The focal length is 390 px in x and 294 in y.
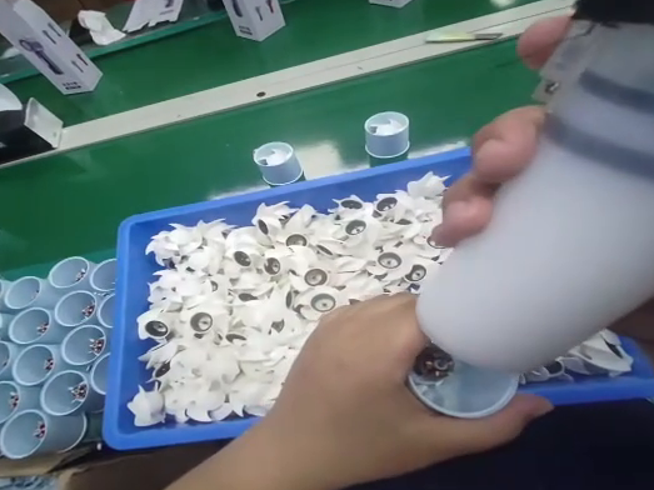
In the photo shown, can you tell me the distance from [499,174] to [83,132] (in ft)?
2.599

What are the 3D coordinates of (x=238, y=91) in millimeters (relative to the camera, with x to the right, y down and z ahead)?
(-150, -341, 651)

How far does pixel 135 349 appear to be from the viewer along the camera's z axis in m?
0.361

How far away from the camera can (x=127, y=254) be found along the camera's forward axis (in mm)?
406

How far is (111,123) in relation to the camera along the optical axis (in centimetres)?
67.2

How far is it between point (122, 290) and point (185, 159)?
454 millimetres

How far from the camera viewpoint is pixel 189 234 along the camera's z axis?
42.2 centimetres

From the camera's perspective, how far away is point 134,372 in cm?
35.0

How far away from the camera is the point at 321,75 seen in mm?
641

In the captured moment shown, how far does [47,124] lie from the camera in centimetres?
66.3

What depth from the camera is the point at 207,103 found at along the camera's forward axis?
0.656m

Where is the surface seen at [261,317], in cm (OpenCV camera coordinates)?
(-6.0, 8.6, 34.7)

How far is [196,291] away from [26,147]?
563 mm

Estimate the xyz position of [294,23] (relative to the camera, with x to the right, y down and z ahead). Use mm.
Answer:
(-71, -607, 821)

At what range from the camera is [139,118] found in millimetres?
661
